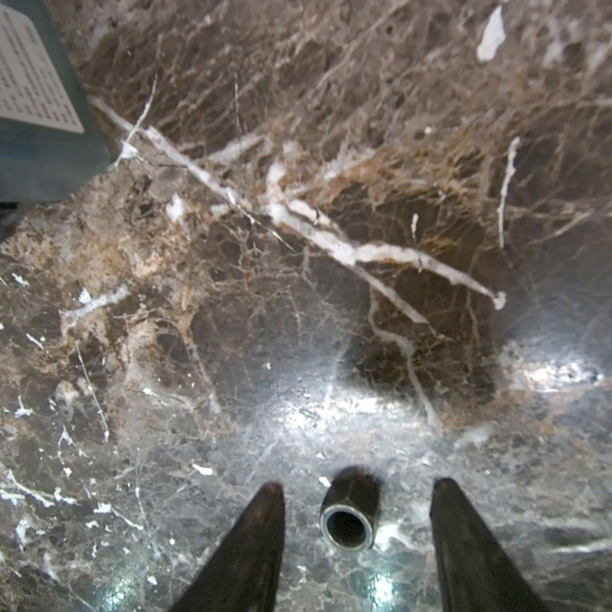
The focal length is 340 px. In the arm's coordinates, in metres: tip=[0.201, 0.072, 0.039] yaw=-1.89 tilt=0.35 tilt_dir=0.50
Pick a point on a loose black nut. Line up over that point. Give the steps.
Loose black nut: pixel (350, 513)
Spot straight below the gripper: (382, 431)
Offset right in the image ≈ -0.009 m
Offset up in the image ≈ -0.025 m
Image right, in the arm's axes = (cos(yaw), sin(yaw)) = (cos(-1.89), sin(-1.89)) = (-0.314, -0.949)
Image up, in the arm's axes = (-sin(yaw), cos(yaw)) = (0.949, -0.314)
Move = offset right * image right + offset up * image up = -0.009 * (-0.314, -0.949) + (-0.025) * (0.949, -0.314) = (-0.021, 0.016) m
Target = tip + move = (0.201, 0.072) + (-0.021, 0.016) = (0.180, 0.088) m
Distance to move = sqrt((-0.021)^2 + 0.016^2) = 0.026 m
Lined up to begin with (within 0.02 m)? 0.026 >= 0.02, so no
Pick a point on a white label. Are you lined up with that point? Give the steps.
White label: pixel (24, 70)
Spot straight below the gripper: (382, 431)
Offset right in the image ≈ -0.103 m
Offset up in the image ≈ 0.109 m
Image right, in the arm's axes = (cos(yaw), sin(yaw)) = (cos(-1.89), sin(-1.89)) = (-0.314, -0.949)
Image up, in the arm's axes = (-sin(yaw), cos(yaw)) = (0.949, -0.314)
Move = offset right * image right + offset up * image up = -0.103 * (-0.314, -0.949) + 0.109 * (0.949, -0.314) = (0.136, 0.064) m
Target = tip + move = (0.201, 0.072) + (0.136, 0.064) = (0.337, 0.136) m
Distance to move = sqrt(0.136^2 + 0.064^2) = 0.150 m
Lined up (within 0.02 m)? 0.150 >= 0.02, so no
